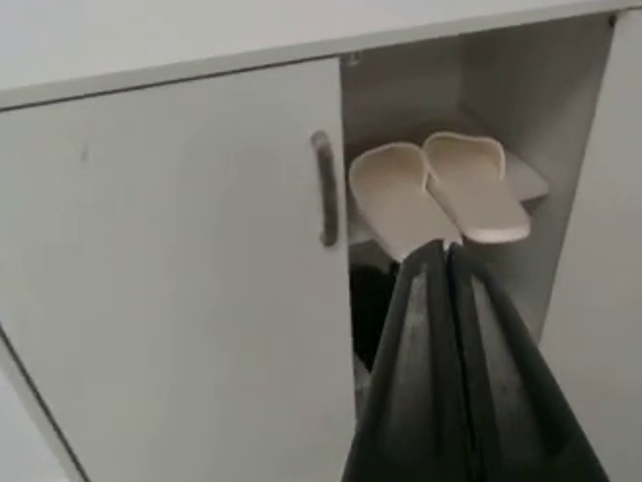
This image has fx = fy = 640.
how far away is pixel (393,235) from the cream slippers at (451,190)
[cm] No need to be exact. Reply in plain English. Measured point to point, the cream slippers at (451,190) and pixel (393,235) are 10 cm apart.
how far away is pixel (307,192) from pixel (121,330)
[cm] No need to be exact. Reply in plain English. Measured point to point, pixel (121,330) and pixel (307,192) are 18 cm apart.
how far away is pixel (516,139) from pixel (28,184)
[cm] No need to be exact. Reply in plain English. Measured point to point, pixel (28,184) and pixel (516,139) are 54 cm apart.
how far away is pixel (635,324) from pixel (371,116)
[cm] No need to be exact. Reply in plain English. Measured point to point, pixel (371,116) and pixel (635,324) are 41 cm apart.
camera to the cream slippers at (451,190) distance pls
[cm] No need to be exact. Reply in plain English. From the viewpoint of this photo, the cream slippers at (451,190) is 66 cm away.
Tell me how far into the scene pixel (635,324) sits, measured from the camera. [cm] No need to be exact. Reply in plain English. The range from the camera to pixel (635,324) is 67 cm.
